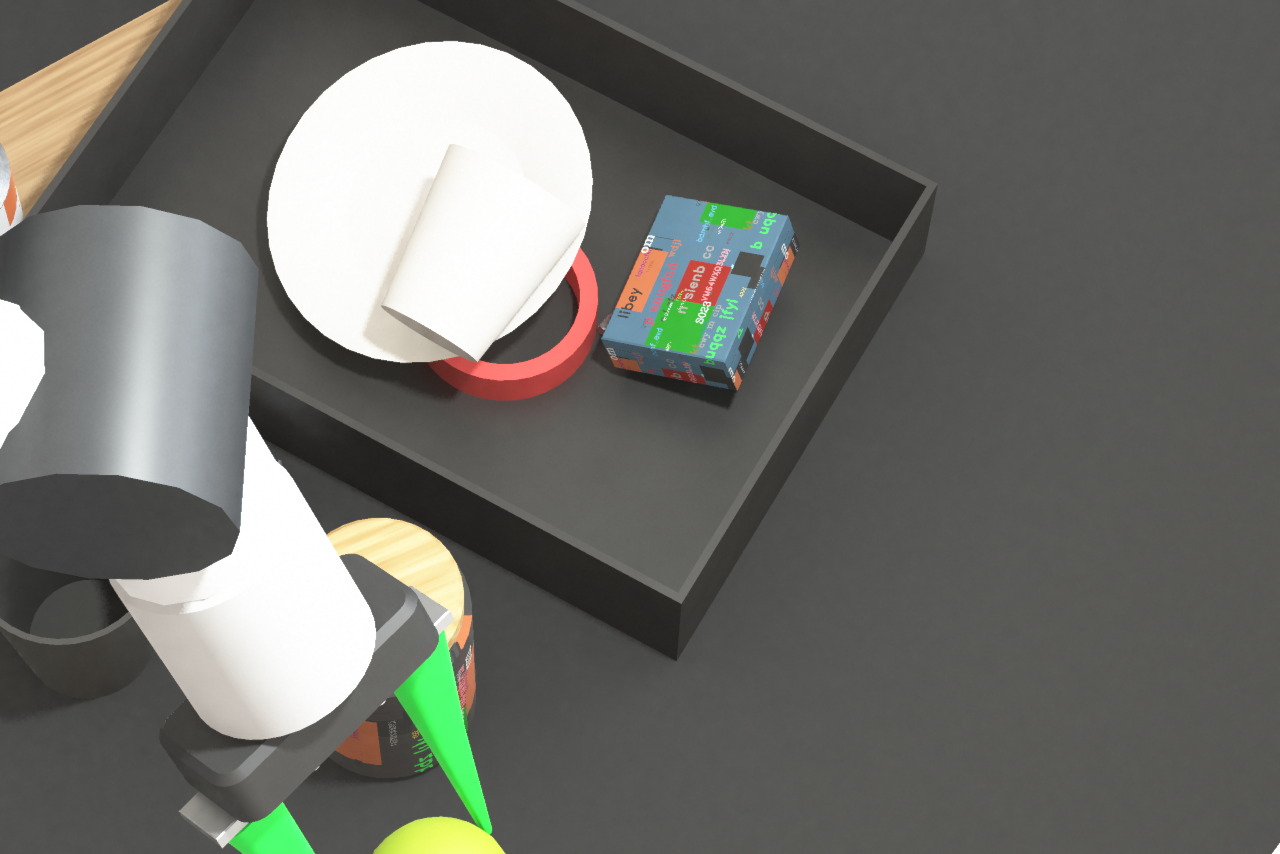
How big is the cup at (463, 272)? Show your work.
Actual size ≈ 9.1 cm
Endpoints: (425, 337), (522, 176)
Size in the image = √((522 − 425)² + (337 − 176)²) = 188 px
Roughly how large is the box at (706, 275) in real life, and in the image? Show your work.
Actual size ≈ 9.4 cm
Endpoints: (664, 376), (736, 207)
Size in the image = √((736 − 664)² + (376 − 207)²) = 184 px
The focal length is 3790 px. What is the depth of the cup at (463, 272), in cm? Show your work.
Distance = focal length × actual size ÷ size in the image = 3790 × 9.1 ÷ 188 = 183.5 cm
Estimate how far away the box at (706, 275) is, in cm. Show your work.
Distance = focal length × actual size ÷ size in the image = 3790 × 9.4 ÷ 184 = 193.6 cm
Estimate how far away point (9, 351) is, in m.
1.215
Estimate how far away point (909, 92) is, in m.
1.993
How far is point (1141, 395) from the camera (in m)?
1.923
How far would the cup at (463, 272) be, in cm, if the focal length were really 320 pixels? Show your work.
Distance = focal length × actual size ÷ size in the image = 320 × 9.1 ÷ 188 = 15.5 cm
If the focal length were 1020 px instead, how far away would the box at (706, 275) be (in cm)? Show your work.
Distance = focal length × actual size ÷ size in the image = 1020 × 9.4 ÷ 184 = 52.1 cm
